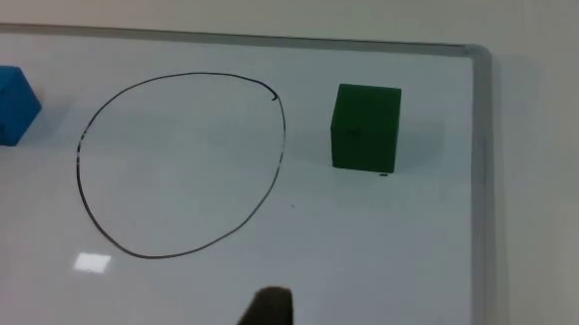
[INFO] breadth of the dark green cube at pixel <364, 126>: 4.9 cm
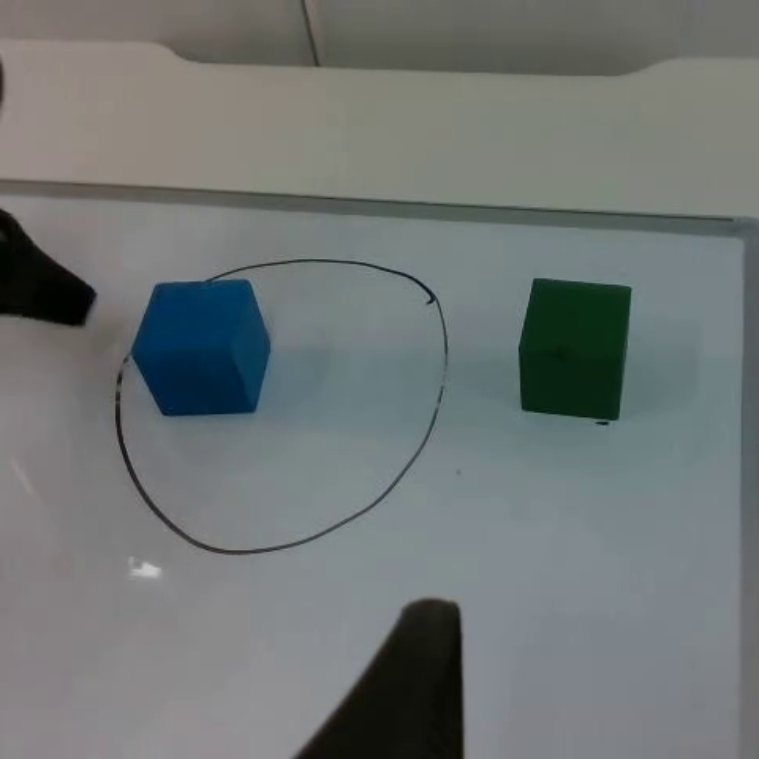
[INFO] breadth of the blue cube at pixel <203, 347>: 7.5 cm
